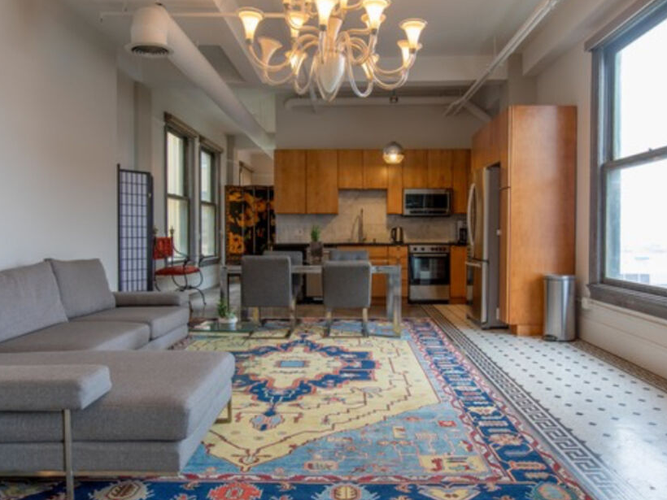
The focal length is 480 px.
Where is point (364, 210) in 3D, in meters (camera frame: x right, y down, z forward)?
(0.53, -0.66, 7.94)

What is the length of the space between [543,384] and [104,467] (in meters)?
2.76

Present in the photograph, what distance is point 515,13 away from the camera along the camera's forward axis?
4.82m

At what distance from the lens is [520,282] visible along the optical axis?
4887 millimetres

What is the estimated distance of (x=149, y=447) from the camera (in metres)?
1.89

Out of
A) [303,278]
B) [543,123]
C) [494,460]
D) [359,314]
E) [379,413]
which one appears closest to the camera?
[494,460]

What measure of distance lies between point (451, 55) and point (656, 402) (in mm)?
4717

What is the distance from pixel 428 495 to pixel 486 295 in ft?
11.8

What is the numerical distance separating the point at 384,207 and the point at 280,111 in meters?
2.34

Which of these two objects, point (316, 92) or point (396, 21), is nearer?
point (396, 21)

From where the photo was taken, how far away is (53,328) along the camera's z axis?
3.28 m

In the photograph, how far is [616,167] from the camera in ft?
13.7

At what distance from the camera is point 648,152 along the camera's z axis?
3.72 m

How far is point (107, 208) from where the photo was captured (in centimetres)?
521

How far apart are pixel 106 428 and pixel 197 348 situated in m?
2.49

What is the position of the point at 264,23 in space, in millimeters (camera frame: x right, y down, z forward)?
(-738, -2461, 5154)

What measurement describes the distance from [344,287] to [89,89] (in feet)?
10.7

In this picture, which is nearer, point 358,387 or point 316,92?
point 358,387

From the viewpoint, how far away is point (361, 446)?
2.36m

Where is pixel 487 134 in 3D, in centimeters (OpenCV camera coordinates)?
(189, -141, 572)

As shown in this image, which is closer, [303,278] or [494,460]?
[494,460]

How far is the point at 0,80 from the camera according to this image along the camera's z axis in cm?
363

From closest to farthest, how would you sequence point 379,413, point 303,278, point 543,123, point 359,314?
point 379,413, point 543,123, point 359,314, point 303,278
